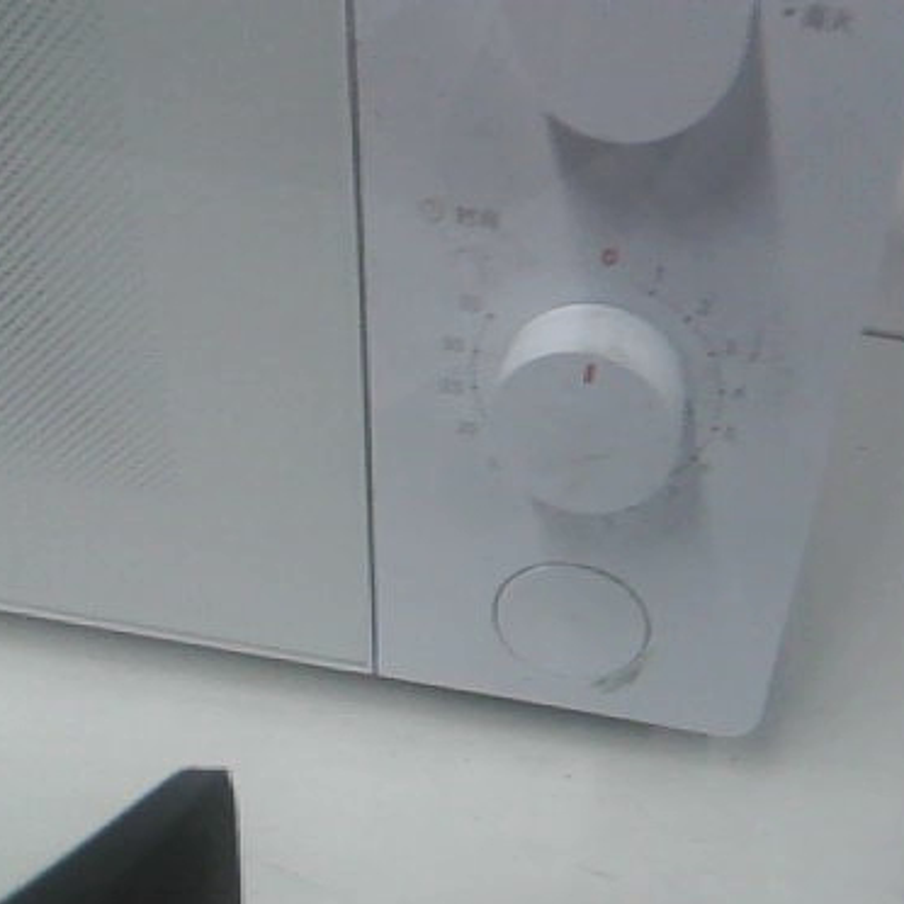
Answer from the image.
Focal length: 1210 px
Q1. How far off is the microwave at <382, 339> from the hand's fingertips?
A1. ~142 millimetres.

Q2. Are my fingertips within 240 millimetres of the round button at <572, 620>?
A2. Yes.

